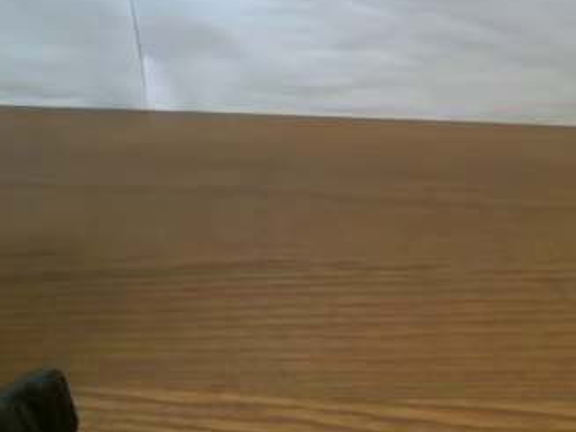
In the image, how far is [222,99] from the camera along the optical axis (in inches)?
24.96

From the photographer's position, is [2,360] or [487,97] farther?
[487,97]

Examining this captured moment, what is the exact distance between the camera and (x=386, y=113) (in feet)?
2.025

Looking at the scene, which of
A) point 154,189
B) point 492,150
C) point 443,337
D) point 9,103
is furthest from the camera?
point 9,103

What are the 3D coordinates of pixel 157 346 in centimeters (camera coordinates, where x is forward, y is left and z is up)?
(34.5, 7.5, -7.6)

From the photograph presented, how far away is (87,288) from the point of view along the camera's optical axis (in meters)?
0.394

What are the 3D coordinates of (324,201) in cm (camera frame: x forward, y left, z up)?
(47.9, -3.2, 1.2)

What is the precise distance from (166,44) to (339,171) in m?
0.235

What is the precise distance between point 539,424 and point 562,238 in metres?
0.184

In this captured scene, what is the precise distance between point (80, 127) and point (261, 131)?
0.601 ft

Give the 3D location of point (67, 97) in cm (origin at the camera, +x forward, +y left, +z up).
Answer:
(65.8, 23.7, 12.8)

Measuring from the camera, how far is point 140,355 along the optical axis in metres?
0.341

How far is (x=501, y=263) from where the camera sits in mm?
400

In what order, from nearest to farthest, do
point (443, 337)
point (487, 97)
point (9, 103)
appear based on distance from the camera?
point (443, 337), point (487, 97), point (9, 103)

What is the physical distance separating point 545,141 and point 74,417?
560 millimetres

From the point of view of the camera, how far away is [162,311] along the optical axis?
37.2 cm

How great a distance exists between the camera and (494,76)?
578mm

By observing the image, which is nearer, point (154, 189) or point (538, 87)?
point (154, 189)

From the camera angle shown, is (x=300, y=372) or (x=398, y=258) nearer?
(x=300, y=372)

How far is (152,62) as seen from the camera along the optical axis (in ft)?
2.038

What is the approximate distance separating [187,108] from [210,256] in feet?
0.897

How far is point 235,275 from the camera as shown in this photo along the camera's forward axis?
1.309ft

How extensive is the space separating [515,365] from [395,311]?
8.0 cm
